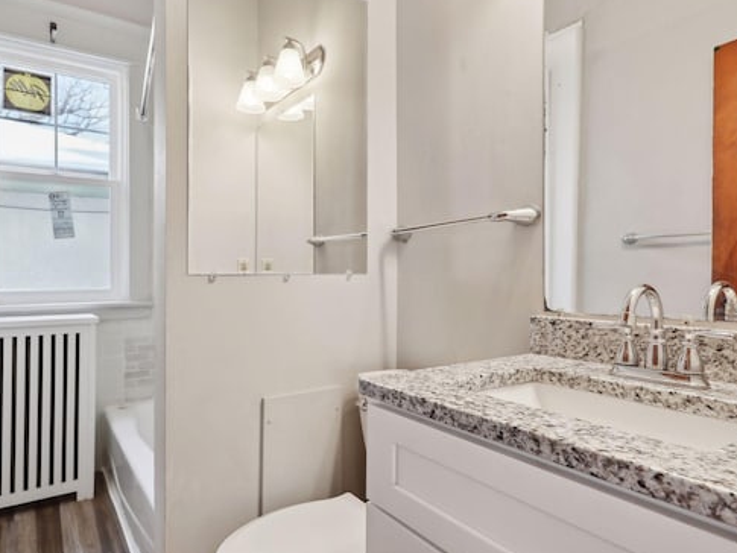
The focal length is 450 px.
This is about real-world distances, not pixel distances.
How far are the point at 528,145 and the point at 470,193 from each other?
22 centimetres

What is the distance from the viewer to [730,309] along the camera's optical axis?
3.08ft

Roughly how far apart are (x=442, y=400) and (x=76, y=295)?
7.75ft

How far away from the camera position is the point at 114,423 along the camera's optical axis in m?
2.16

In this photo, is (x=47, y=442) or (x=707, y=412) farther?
(x=47, y=442)

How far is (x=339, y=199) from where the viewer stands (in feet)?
5.42

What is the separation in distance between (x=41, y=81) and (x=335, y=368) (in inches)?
89.6

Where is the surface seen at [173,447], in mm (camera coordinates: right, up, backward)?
(-557, -489, -1229)

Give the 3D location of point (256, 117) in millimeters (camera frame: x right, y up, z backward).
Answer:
(-377, 527, -1465)

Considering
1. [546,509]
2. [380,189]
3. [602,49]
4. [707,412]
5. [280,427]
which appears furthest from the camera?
[380,189]

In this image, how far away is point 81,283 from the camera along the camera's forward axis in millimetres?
2365

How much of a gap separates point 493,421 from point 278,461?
976 millimetres

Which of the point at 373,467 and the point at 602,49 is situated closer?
the point at 373,467

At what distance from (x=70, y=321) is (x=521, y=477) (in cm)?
220

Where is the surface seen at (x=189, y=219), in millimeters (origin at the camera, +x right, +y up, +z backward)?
(-531, 168, -1279)

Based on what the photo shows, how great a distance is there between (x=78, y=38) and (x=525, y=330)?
2700 mm

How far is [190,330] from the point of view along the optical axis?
4.16 ft

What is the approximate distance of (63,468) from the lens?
2.06 m

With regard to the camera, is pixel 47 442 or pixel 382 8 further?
pixel 47 442

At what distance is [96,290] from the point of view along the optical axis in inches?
94.6

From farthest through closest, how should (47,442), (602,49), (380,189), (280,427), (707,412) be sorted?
(47,442), (380,189), (280,427), (602,49), (707,412)

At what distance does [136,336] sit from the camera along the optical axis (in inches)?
96.4

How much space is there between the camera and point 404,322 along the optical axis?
5.56ft
